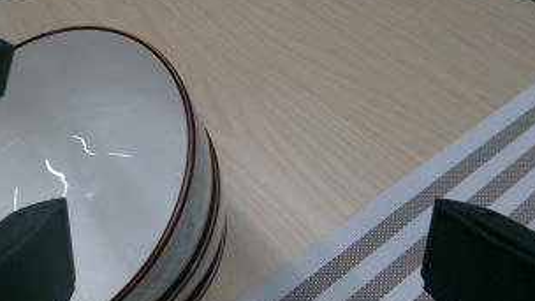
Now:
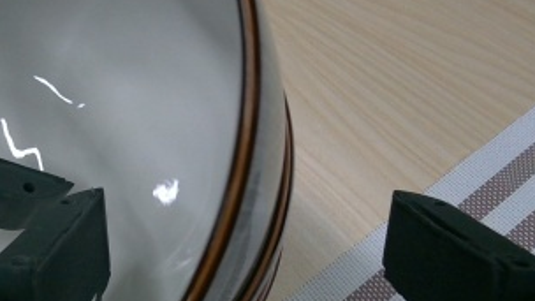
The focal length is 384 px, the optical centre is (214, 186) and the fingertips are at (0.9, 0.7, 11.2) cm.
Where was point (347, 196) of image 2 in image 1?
[290, 221]
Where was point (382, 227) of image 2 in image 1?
[315, 245]
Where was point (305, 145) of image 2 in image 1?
[260, 182]
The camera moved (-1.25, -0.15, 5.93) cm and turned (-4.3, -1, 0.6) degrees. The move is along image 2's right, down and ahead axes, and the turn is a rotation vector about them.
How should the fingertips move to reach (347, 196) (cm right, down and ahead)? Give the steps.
In image 1: (290, 221)
Lens distortion: small
Corrected for the turn = (290, 221) rotated by (4.3, 1, -0.6) degrees = (297, 191)
Shift in x = 297 − 347 = -50 px
Pixels from centre = 297 − 214 = 83 px
Depth = (focal length × move right − pixels from centre × move ahead) ÷ shift = (384 × (-1.25) − 83 × 5.93) ÷ (-50) = (-480 − 492.19) ÷ (-50) = -972.19 ÷ (-50) = 19.4 cm
Right of the camera = (x − centre x) × depth ÷ focal length = (347 − 214) × 19.4 ÷ 384 = 6.7 cm
Down from the camera = (y − centre y) × depth ÷ focal length = (196 − 186) × 19.4 ÷ 384 = 0.5 cm
From the fingertips = (right, down, depth) − fingertips = (6.7, 0.5, 19.4) − (0.9, 0.7, 11.2) = (5.8, -0.2, 8.2) cm
Between the fingers? no
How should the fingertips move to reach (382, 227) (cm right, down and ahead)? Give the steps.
In image 1: (315, 245)
Lens distortion: small
Corrected for the turn = (315, 245) rotated by (4.3, 1, -0.6) degrees = (322, 215)
Shift in x = 322 − 382 = -60 px
Pixels from centre = 322 − 214 = 108 px
Depth = (focal length × move right − pixels from centre × move ahead) ÷ shift = (384 × (-1.25) − 108 × 5.93) ÷ (-60) = (-480 − 640.44) ÷ (-60) = -1120.44 ÷ (-60) = 18.7 cm
Right of the camera ≈ 8.3 cm
Down from the camera ≈ 2.1 cm
From the fingertips = (right, down, depth) − fingertips = (8.3, 2.1, 18.7) − (0.9, 0.7, 11.2) = (7.4, 1.4, 7.5) cm
Between the fingers? no
